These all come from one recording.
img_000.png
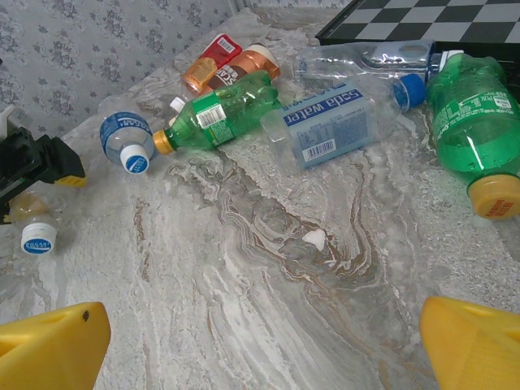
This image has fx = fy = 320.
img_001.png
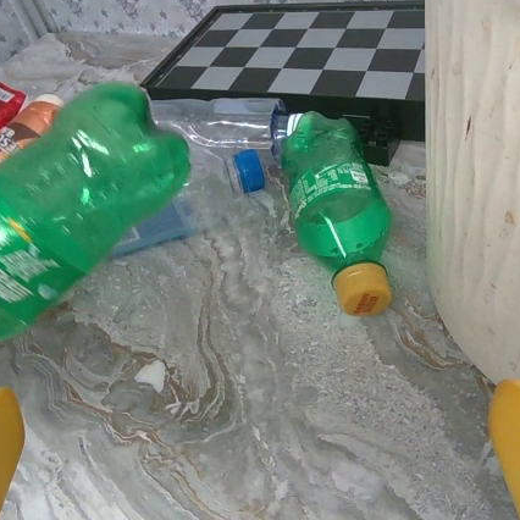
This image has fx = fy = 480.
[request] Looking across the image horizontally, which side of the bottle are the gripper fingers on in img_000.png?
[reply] left
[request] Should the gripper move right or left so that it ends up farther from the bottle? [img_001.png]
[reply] right
